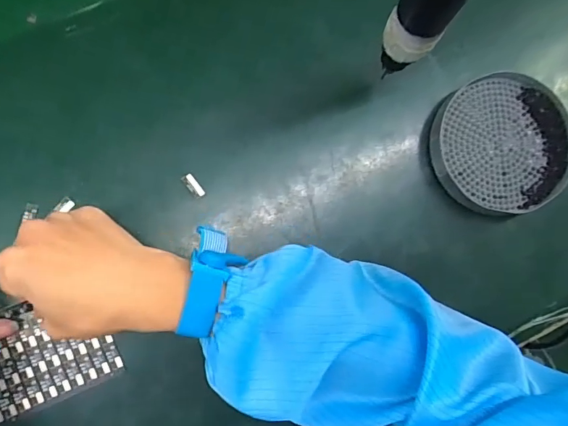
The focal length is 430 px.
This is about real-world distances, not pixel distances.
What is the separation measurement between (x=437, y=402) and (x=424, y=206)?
0.16 metres

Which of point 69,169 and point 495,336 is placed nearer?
point 495,336

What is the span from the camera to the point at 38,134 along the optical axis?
12.79 inches

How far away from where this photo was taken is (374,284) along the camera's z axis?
310 millimetres

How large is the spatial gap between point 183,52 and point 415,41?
176 millimetres

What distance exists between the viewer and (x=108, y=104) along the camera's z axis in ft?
1.10

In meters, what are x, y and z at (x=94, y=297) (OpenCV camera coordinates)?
(-0.111, 0.049, 0.244)

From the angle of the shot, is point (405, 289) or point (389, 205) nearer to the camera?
point (405, 289)

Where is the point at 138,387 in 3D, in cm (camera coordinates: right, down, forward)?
(-10.9, 13.1, 31.4)

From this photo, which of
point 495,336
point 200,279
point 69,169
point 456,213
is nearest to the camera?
point 200,279

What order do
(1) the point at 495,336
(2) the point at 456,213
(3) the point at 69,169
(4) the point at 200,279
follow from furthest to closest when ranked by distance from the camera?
(2) the point at 456,213
(3) the point at 69,169
(1) the point at 495,336
(4) the point at 200,279

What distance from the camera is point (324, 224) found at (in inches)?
13.77

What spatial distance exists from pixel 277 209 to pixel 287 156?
0.04 meters

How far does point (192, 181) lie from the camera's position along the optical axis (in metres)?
0.34

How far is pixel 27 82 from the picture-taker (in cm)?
33.0

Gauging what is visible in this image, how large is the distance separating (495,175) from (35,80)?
37.2cm

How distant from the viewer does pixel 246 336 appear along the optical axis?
9.28 inches

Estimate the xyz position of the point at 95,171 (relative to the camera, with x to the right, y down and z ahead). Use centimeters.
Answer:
(-14.6, -3.2, 32.8)

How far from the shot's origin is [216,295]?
0.831 ft

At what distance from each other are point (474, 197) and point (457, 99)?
81mm

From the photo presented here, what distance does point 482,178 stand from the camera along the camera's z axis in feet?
1.17

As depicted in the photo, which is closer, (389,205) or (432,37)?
(432,37)

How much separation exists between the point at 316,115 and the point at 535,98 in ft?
0.58
